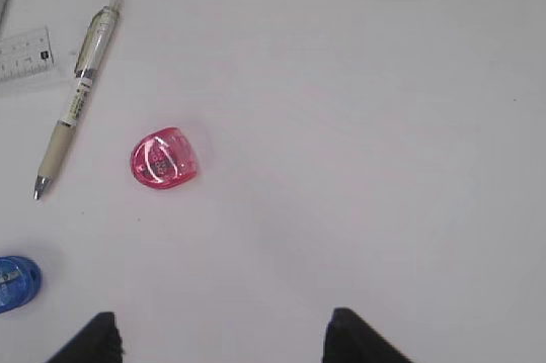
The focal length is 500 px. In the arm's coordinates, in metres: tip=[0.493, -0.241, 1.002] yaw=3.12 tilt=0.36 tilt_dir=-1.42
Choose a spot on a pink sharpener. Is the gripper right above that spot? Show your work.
Pink sharpener: pixel (165, 158)
Spot straight below the gripper: (233, 233)
Gap right in the image ≈ -0.044 m
Gap up in the image ≈ 0.051 m
Image right, in the arm's axes = (cos(yaw), sin(yaw)) = (cos(3.12), sin(3.12)) = (-1.000, 0.022)
Image up, in the arm's axes = (-sin(yaw), cos(yaw)) = (-0.022, -1.000)
Move = gap right × image right + gap up × image up = -0.044 × (-1.000, 0.022) + 0.051 × (-0.022, -1.000) = (0.043, -0.052) m
Goal = tip + move = (0.493, -0.241) + (0.043, -0.052) = (0.536, -0.293) m
Length of the move = √(0.043² + (-0.052)²) = 0.067 m
Lined up (within 0.02 m)? 0.067 ≥ 0.02, so no
